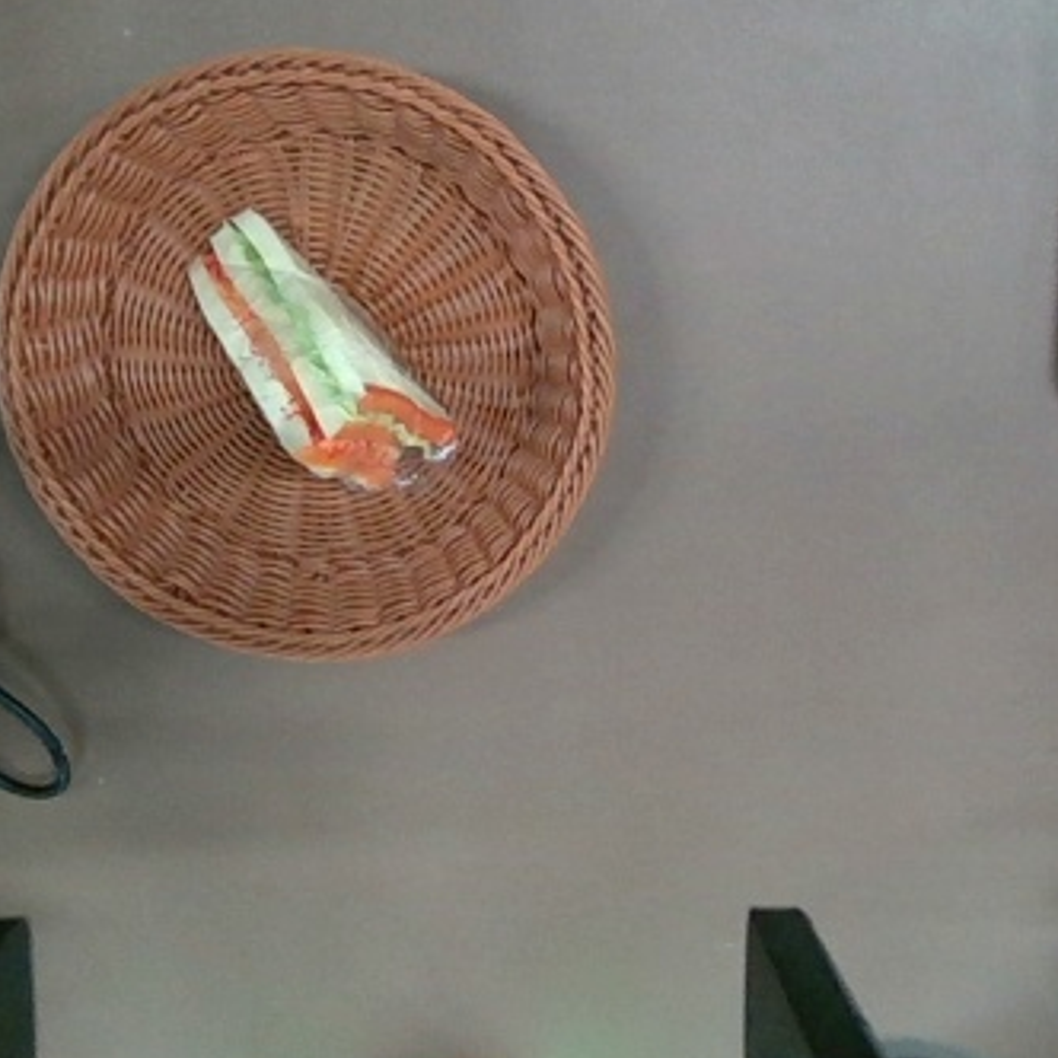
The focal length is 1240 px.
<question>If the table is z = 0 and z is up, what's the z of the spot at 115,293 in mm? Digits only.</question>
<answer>20</answer>
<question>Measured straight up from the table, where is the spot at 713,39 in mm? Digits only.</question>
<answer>0</answer>
